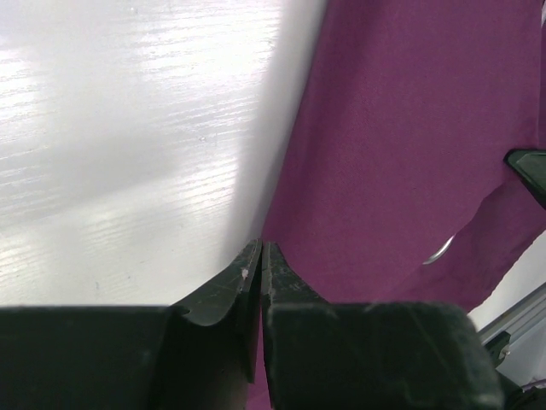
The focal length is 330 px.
the camera and pixel (x=118, y=186) more than 9 cm apart? Answer yes or no.
Answer: yes
Say which is more distant from the camera: pixel (x=333, y=287) or pixel (x=66, y=278).
Answer: pixel (x=333, y=287)
Let me know the depth of pixel (x=489, y=289). (Unit: cm)
Answer: approximately 44.4 cm
Pixel (x=312, y=187) is how far from the camera (cm)?
Answer: approximately 21.4 cm
How far do you reckon pixel (x=489, y=289) is from pixel (x=118, y=186) (cm)?
Answer: approximately 47.4 cm
Let me know the depth of pixel (x=9, y=265). (Unit: cm)
Answer: approximately 16.0 cm
How far is pixel (x=359, y=190) from where the picture was taken (cm)?
Answer: approximately 22.4 cm
In the actual world, pixel (x=9, y=265) is how far from pixel (x=359, y=190) (cm)?
Answer: approximately 20.0 cm
